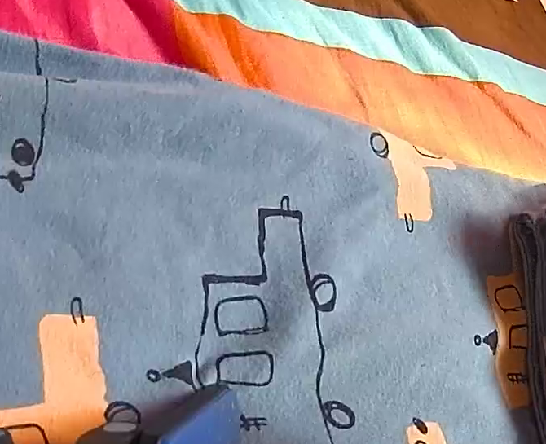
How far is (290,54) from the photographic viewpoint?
0.221 metres

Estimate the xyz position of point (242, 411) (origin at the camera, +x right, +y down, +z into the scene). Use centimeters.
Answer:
(-0.9, 4.9, 15.2)

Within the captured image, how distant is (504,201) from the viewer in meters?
0.229

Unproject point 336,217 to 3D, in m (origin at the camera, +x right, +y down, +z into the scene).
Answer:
(0.020, -0.001, 0.192)

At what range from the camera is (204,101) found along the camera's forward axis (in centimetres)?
17.7

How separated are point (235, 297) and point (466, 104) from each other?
0.508ft

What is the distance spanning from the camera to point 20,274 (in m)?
0.142

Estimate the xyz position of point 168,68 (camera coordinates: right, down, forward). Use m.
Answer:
(-0.033, -0.047, 0.180)

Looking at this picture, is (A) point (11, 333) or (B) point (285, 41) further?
(B) point (285, 41)

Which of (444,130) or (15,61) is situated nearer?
(15,61)

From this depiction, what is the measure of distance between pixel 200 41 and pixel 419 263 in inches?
4.20

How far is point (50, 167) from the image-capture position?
0.155 meters

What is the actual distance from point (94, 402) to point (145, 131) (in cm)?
7.5

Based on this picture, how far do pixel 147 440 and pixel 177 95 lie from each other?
102 millimetres

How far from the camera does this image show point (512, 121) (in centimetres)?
26.9

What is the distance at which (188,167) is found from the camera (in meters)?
0.174

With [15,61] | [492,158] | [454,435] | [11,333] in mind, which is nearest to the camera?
[11,333]

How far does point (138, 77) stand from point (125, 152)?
0.025m

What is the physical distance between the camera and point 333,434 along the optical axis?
16.1 centimetres

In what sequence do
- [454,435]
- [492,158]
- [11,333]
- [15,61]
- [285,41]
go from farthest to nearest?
[492,158]
[285,41]
[454,435]
[15,61]
[11,333]

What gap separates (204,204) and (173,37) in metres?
0.064

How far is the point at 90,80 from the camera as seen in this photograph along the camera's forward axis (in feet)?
0.555

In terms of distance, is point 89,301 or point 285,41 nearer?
point 89,301
